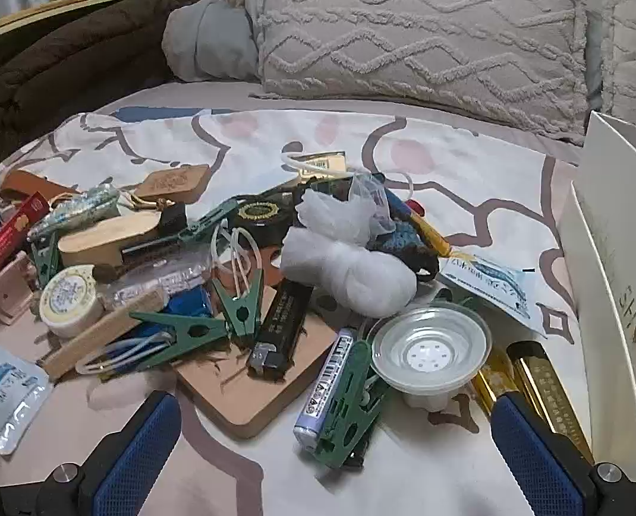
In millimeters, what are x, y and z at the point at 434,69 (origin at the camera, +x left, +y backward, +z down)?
(-204, -577, -346)

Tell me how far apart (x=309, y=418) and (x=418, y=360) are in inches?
2.10

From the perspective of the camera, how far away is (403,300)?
0.164m

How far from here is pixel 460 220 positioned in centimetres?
28.0

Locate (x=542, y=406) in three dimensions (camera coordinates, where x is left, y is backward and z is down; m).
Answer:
(-0.108, -0.142, 0.070)

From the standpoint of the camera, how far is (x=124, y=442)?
2.94 inches

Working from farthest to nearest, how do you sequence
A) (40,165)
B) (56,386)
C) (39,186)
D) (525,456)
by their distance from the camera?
(40,165)
(39,186)
(56,386)
(525,456)

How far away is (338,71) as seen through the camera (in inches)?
24.84

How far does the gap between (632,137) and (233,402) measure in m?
0.345

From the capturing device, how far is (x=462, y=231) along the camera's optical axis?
27.1cm

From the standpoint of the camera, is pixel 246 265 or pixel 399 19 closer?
pixel 246 265

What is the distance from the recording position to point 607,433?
4.63 inches

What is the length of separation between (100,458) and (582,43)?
83.3 cm

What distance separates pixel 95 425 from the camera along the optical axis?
155 mm

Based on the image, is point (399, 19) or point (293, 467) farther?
point (399, 19)

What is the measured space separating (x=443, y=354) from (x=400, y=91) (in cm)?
59.9

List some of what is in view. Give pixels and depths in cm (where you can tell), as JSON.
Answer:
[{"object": "green clothespin", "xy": [350, 409], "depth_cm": 13.5}, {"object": "purple-labelled tube", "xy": [326, 391], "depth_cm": 15.3}, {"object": "clear plastic lid", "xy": [430, 350]}]

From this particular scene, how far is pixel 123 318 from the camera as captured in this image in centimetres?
18.2
